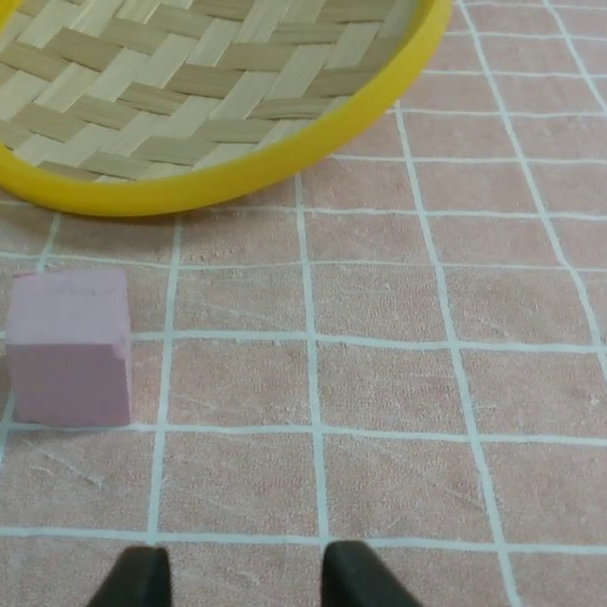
Prompt: Could the gripper sweep through the whole left half of the photo and hit the part of the basket near column 132, row 106? Answer in JSON.
Response: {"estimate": "yes"}

Prompt: To move the pink cube near column 70, row 309 away from the middle of the image, do I slide it left or right? Answer in JSON.
Response: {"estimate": "left"}

